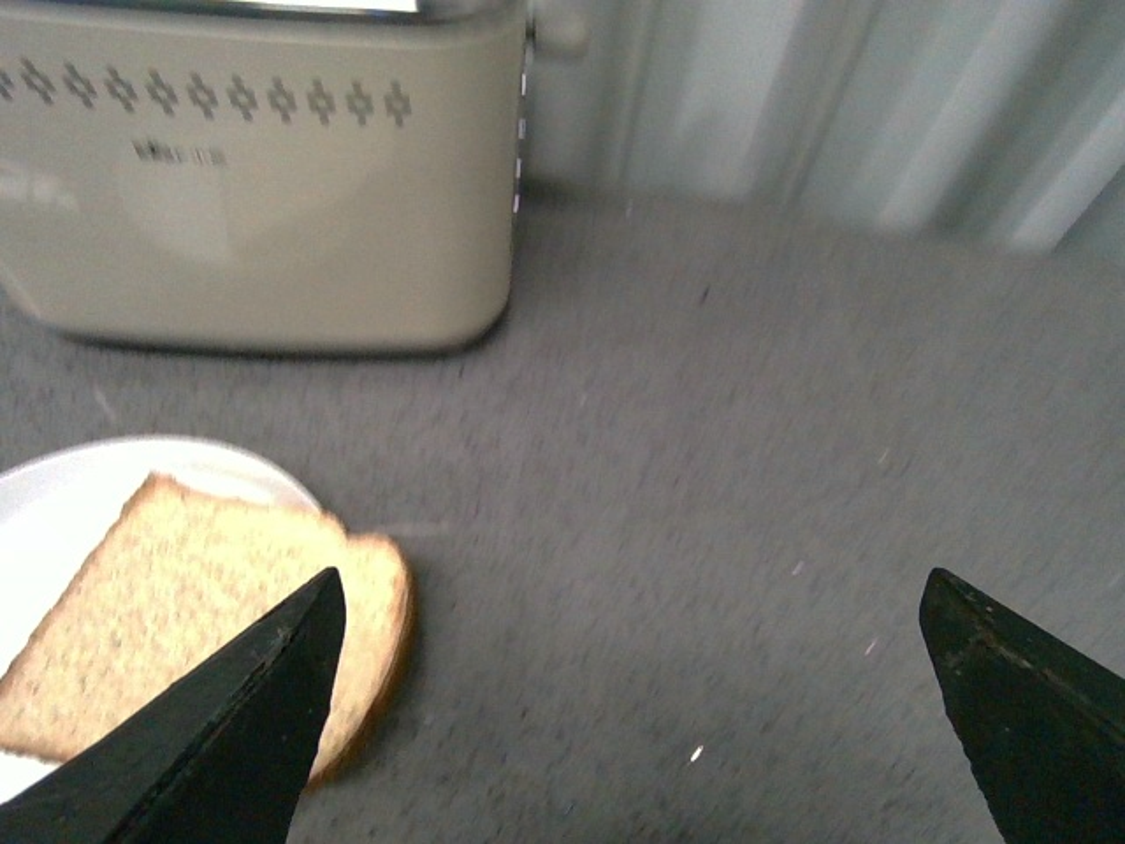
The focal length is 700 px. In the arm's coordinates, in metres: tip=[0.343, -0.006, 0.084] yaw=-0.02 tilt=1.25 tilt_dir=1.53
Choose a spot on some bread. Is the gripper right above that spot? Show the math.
Bread: at (188, 567)
Going straight down, the gripper lands: below the image
Gap right in the image ≈ -0.142 m
Gap up in the image ≈ 0.088 m
Image right, in the arm's axes = (cos(yaw), sin(yaw)) = (cos(-0.02), sin(-0.02)) = (1.000, -0.020)
Image up, in the arm's axes = (-sin(yaw), cos(yaw)) = (0.020, 1.000)
Move = gap right * image right + gap up * image up = -0.142 * (1.000, -0.020) + 0.088 * (0.020, 1.000) = (-0.140, 0.091) m
New position = tip + move = (0.343, -0.006) + (-0.140, 0.091) = (0.203, 0.085) m
Length of the move = sqrt((-0.140)^2 + 0.091^2) = 0.167 m
Lined up (within 0.02 m)? 0.167 >= 0.02, so no
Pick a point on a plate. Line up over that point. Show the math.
Plate: at (60, 500)
Going straight down, the gripper lands: below the image
Gap right in the image ≈ -0.210 m
Gap up in the image ≈ 0.122 m
Image right, in the arm's axes = (cos(yaw), sin(yaw)) = (cos(-0.02), sin(-0.02)) = (1.000, -0.020)
Image up, in the arm's axes = (-sin(yaw), cos(yaw)) = (0.020, 1.000)
Move = gap right * image right + gap up * image up = -0.210 * (1.000, -0.020) + 0.122 * (0.020, 1.000) = (-0.208, 0.126) m
New position = tip + move = (0.343, -0.006) + (-0.208, 0.126) = (0.135, 0.120) m
Length of the move = sqrt((-0.208)^2 + 0.126^2) = 0.243 m
Lined up before moving (within 0.02 m)? 0.243 >= 0.02, so no
